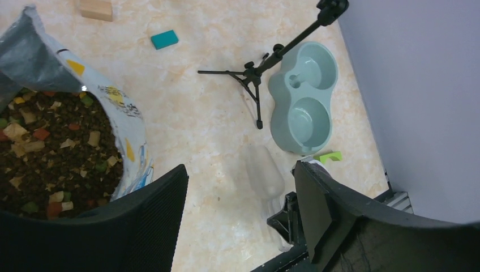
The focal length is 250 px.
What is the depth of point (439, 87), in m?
0.630
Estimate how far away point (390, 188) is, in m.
0.776
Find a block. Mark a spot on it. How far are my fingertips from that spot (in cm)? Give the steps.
Where the fingertips would meet: pixel (243, 168), depth ≈ 14.9 cm
Block: pixel (165, 39), depth ≈ 50.3 cm
Ahead = object depth - fingertip depth = 50.3 - 14.9 = 35.4 cm
Right of the fingertips ≈ -16.2 cm
Down from the fingertips ≈ -21.9 cm
Total distance = √(ahead² + right² + down²) = √(35.4² + (-16.2)² + (-21.9)²) = 44.7 cm
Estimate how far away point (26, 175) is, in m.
0.281
